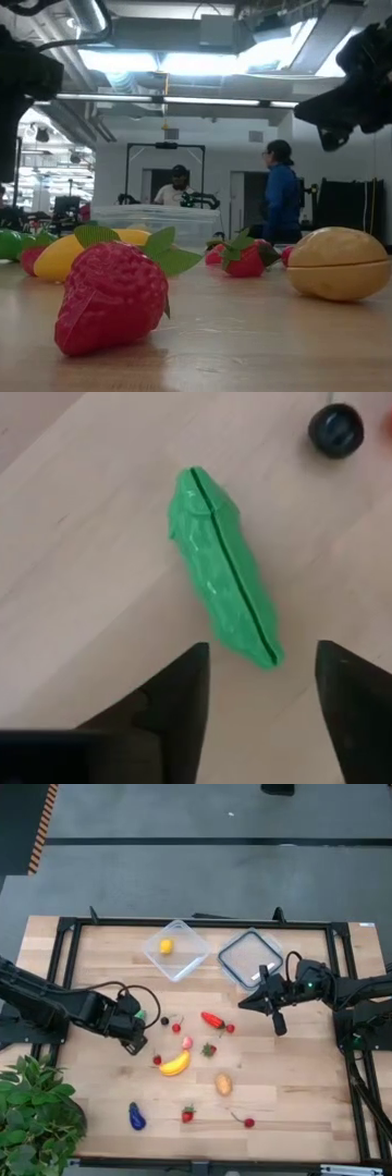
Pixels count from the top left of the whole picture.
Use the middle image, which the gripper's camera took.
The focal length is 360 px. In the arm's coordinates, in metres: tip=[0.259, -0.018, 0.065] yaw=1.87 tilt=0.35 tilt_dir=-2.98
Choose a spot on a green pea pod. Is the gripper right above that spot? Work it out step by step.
Green pea pod: pixel (223, 569)
Going straight down, the gripper lands at: (240, 640)
Offset right in the image ≈ -0.008 m
Offset up in the image ≈ 0.030 m
Image right, in the arm's axes = (cos(yaw), sin(yaw)) = (cos(1.87), sin(1.87)) = (-0.295, 0.956)
Image up, in the arm's axes = (-sin(yaw), cos(yaw)) = (-0.956, -0.295)
Move = offset right * image right + offset up * image up = -0.008 * (-0.295, 0.956) + 0.030 * (-0.956, -0.295) = (-0.026, -0.016) m
Target = tip + move = (0.259, -0.018) + (-0.026, -0.016) = (0.233, -0.034) m
Length of the move = sqrt((-0.026)^2 + (-0.016)^2) = 0.031 m
Lined up (within 0.02 m)? 0.031 >= 0.02, so no
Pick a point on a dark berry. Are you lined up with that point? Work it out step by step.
Dark berry: pixel (335, 427)
Going straight down, the gripper lands at: (240, 640)
Offset right in the image ≈ 0.043 m
Offset up in the image ≈ 0.093 m
Image right, in the arm's axes = (cos(yaw), sin(yaw)) = (cos(1.87), sin(1.87)) = (-0.295, 0.956)
Image up, in the arm's axes = (-sin(yaw), cos(yaw)) = (-0.956, -0.295)
Move = offset right * image right + offset up * image up = 0.043 * (-0.295, 0.956) + 0.093 * (-0.956, -0.295) = (-0.102, 0.014) m
Target = tip + move = (0.259, -0.018) + (-0.102, 0.014) = (0.157, -0.004) m
Length of the move = sqrt((-0.102)^2 + 0.014^2) = 0.103 m
Lined up (within 0.02 m)? 0.103 >= 0.02, so no
